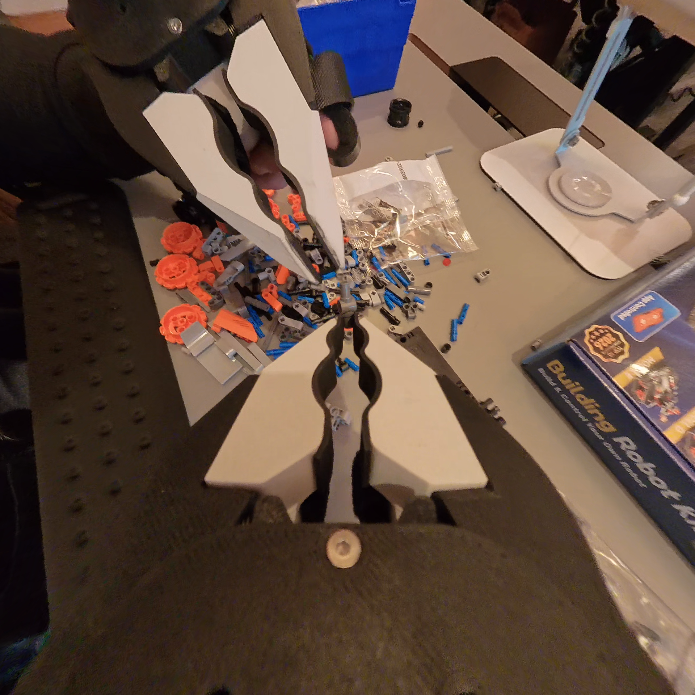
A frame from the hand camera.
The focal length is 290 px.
Query: Which has the lower depth value, point <188, 387> or point <365, 286>?
Result: Point <188, 387>.
Query: How far off is point <453, 226> from whoever took this picture in cm? Round it.
Result: 32 centimeters.
Query: I'm wondering how far point <453, 226> is from point <497, 39>. [cm] Round it.
Result: 48 centimeters.
Query: Between point <497, 39> and point <215, 181>, which is nearer the lens?
Result: Point <215, 181>.
Query: the depth at point <477, 355> in cm? Round it.
Result: 28 centimeters.
Query: i need the depth for point <180, 89>
[cm] Round it.
Result: 13 centimeters.
